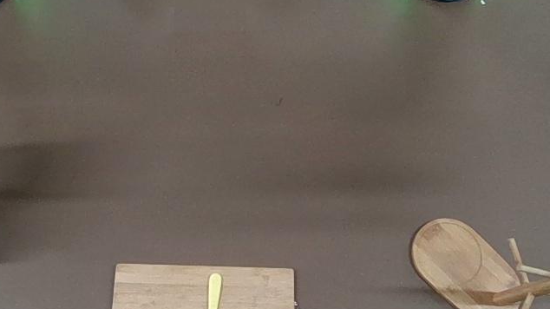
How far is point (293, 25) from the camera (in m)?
1.255
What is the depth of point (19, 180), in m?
1.145
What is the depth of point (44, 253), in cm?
108.9
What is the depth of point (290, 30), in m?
1.251
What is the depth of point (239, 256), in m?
1.082
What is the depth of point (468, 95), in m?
1.197
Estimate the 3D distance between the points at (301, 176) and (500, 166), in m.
0.397
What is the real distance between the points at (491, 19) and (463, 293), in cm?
61.6
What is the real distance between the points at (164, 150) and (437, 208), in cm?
54.7
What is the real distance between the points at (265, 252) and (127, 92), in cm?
44.3
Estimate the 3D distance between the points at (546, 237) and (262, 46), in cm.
67.6
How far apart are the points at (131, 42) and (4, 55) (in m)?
0.277
